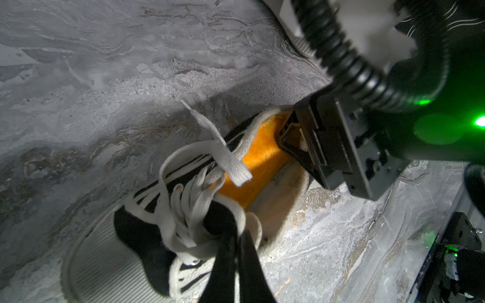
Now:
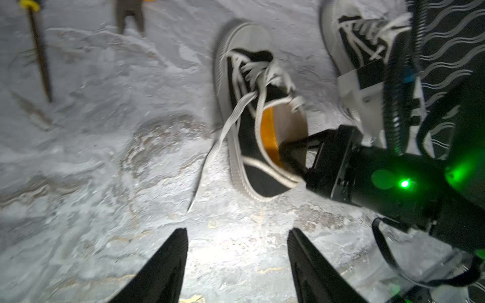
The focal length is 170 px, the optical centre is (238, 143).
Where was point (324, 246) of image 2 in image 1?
[325, 234]
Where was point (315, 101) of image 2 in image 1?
[247, 54]
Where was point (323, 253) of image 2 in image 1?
[326, 243]
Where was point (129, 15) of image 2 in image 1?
out of view
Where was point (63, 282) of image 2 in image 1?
out of view
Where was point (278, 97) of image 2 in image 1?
moved
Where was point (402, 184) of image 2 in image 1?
moved
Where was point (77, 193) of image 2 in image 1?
out of view
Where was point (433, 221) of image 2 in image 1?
moved
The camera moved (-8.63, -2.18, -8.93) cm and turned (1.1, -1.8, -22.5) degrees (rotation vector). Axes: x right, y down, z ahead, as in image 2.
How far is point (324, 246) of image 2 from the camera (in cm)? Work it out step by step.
Match in image 1: (325, 234)
Lens distortion: small, but non-square pixels can throw off triangulation
Depth by eye ≈ 30.8 cm
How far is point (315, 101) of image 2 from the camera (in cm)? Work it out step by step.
Match in image 1: (247, 54)
Lens distortion: small, but non-square pixels can throw off triangulation
Depth by eye ≈ 33.4 cm
